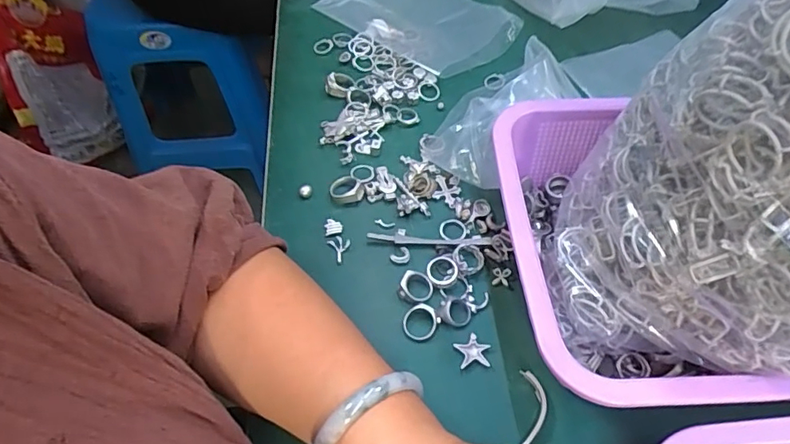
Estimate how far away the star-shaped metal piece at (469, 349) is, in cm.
35.5
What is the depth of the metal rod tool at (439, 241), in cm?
40.6
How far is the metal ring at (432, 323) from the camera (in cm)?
36.3
